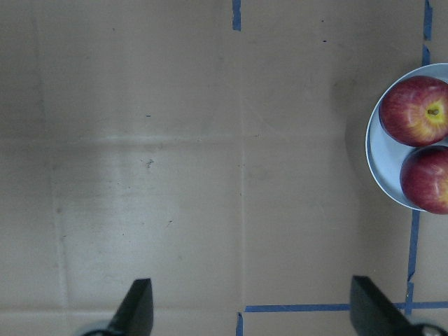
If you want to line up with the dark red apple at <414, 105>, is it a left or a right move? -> Right
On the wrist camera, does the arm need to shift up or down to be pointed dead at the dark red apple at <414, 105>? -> Up
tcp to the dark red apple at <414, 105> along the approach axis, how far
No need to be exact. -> Roughly 8 inches
